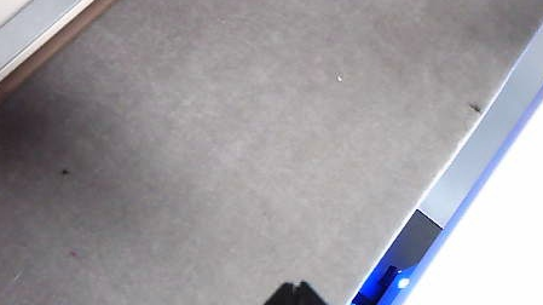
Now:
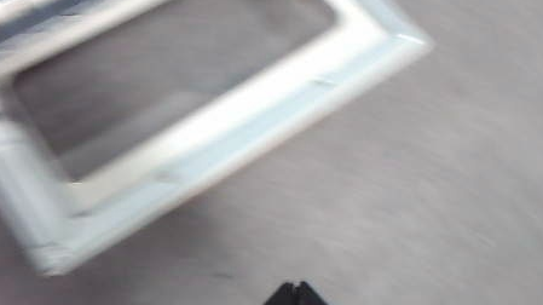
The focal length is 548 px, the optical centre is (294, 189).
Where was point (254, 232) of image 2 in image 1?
[90, 120]
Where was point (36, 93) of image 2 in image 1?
out of view
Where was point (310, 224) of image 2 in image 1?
[152, 99]
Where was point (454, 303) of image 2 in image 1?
[318, 150]
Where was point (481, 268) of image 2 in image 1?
[341, 109]
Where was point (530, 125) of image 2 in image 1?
out of view
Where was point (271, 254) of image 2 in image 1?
[115, 139]
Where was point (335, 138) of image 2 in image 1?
out of view
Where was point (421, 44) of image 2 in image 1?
out of view
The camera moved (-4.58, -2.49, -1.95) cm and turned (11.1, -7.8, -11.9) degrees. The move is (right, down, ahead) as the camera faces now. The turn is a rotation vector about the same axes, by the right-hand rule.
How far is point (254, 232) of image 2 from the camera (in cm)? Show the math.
Same point in image 1: (90, 120)
Lens distortion: small
With the camera's turn undone = (90, 120) rotated by (-11.1, 7.8, 11.9) degrees = (180, 196)
Disparity in x = 180 - 254 = -74 px
Pixels from centre = 180 - 294 = -114 px
Depth = (focal length * move right - pixels from centre * move ahead) / disparity = (548 * (-4.58) - (-114) * (-1.95)) / (-74) = (-2509.84 - 222.3) / (-74) = -2732.14 / (-74) = 36.9 cm
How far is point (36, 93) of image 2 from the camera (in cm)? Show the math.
Same point in image 1: out of view, so can't triangulate
Depth ~ 39.4 cm
